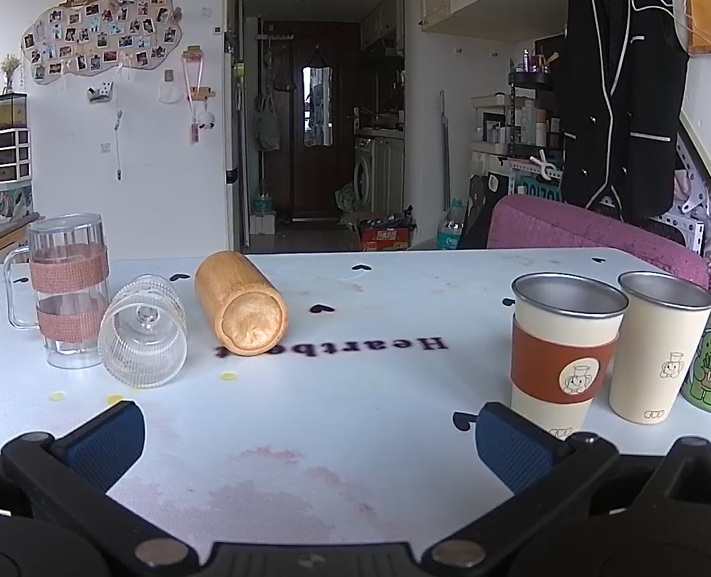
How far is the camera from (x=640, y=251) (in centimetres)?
86.3

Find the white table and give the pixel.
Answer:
(312,444)

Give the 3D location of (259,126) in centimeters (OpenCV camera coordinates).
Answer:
(-82.3, -141.9, 417.6)

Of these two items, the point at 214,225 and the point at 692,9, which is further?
the point at 214,225

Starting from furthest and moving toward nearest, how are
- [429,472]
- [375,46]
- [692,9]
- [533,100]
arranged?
1. [375,46]
2. [533,100]
3. [692,9]
4. [429,472]

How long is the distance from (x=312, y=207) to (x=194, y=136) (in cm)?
229.7

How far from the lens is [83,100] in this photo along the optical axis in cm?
226.2

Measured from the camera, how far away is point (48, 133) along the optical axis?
2269 mm

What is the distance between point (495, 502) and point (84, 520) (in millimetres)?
262

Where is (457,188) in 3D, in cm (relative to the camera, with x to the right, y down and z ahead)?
(55.3, -53.4, 262.7)

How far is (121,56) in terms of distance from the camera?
88.03 inches

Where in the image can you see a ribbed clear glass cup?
[143, 333]

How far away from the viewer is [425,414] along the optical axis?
36.7 centimetres

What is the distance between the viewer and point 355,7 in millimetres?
3626

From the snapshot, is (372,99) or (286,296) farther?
(372,99)

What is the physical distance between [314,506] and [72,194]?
269.1cm

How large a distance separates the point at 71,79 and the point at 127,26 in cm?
41.9

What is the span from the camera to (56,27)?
2100 mm

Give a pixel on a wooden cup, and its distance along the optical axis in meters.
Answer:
[241, 303], 0.437 meters

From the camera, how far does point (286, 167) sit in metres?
4.524
